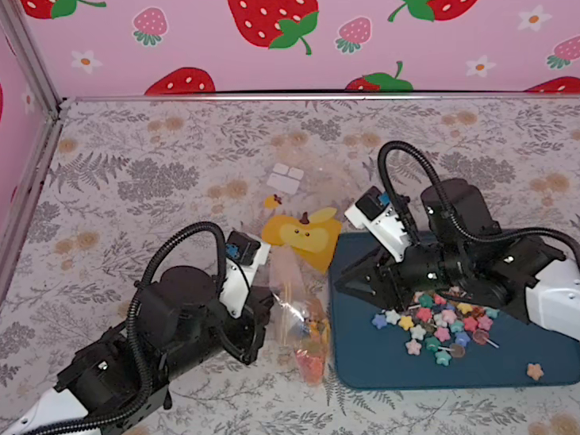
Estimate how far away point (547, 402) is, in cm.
85.2
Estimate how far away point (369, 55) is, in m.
1.21
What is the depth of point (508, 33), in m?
1.18
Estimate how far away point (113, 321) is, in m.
0.94
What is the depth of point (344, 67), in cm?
123.4
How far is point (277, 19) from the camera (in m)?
1.15
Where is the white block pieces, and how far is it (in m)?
(282, 177), 1.069 m
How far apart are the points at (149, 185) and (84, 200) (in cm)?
12.1
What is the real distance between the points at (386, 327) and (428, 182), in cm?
31.6
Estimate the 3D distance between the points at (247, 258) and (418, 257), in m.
0.21
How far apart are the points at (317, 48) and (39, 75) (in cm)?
57.5
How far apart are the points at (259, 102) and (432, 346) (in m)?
0.62
